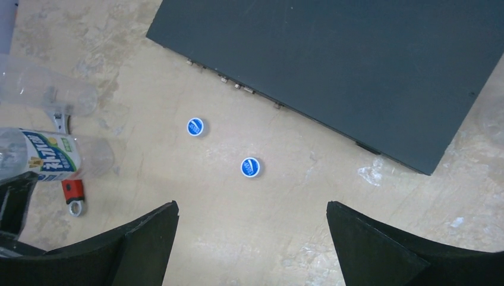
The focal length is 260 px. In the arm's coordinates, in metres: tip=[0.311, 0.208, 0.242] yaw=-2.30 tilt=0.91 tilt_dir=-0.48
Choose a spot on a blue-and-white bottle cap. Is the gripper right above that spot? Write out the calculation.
Blue-and-white bottle cap: at (251, 166)
Where the gripper would land: (303, 193)
Offset right in the image ≈ -0.072 m
Offset up in the image ≈ 0.038 m
Image right, in the arm's axes = (cos(yaw), sin(yaw)) = (cos(-2.30), sin(-2.30)) = (-0.666, -0.746)
Image up, in the arm's axes = (-sin(yaw), cos(yaw)) = (0.746, -0.666)
Move = offset right · image right + offset up · image up = -0.072 · (-0.666, -0.746) + 0.038 · (0.746, -0.666) = (0.076, 0.028) m
New position = tip + move = (0.311, 0.208) + (0.076, 0.028) = (0.387, 0.236) m
Distance to move = √(0.076² + 0.028²) = 0.081 m
Lined up (within 0.02 m)? 0.081 ≥ 0.02, so no
